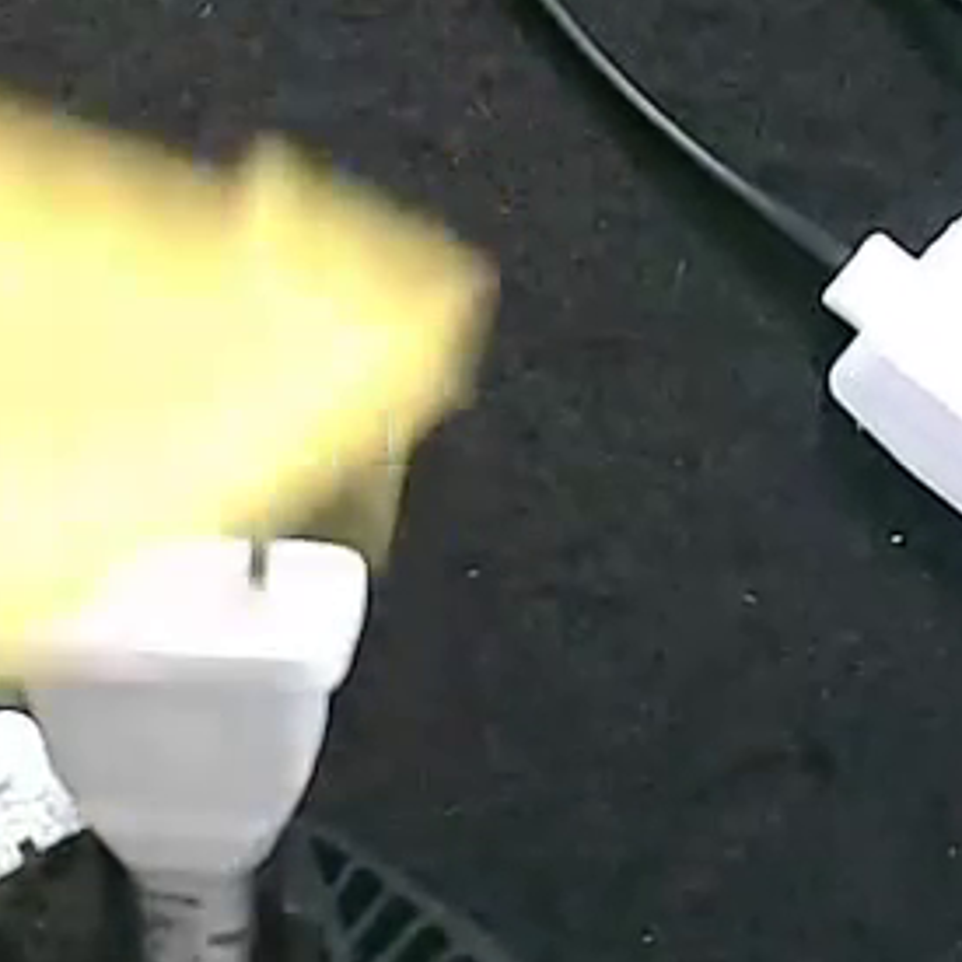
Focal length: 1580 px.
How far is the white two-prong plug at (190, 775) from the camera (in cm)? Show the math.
Physical size ~ 1.9 cm
Endpoints: (44, 732), (296, 806)
Size in the image = sqrt((296 - 44)**2 + (806 - 732)**2) = 263 px
Distance = focal length * physical size / size in the image = 1580 * 1.9 / 263 = 11.4 cm
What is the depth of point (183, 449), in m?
0.067
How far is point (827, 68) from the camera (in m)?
0.226
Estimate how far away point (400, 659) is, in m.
0.205
